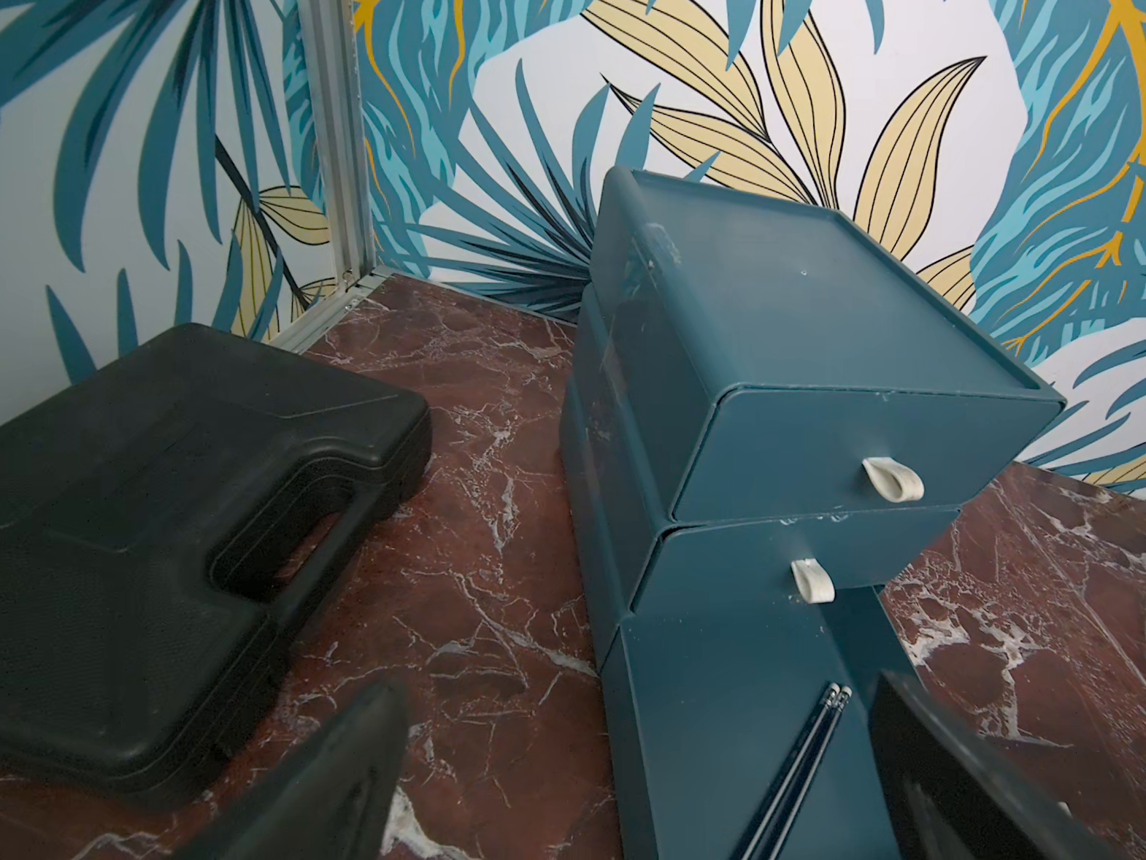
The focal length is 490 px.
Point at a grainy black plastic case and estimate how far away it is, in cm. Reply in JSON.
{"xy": [128, 515], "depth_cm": 24.5}
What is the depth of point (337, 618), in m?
0.30
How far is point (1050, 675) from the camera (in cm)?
40.5
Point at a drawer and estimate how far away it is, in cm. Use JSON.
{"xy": [810, 325], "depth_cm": 21.8}
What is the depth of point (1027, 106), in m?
0.45
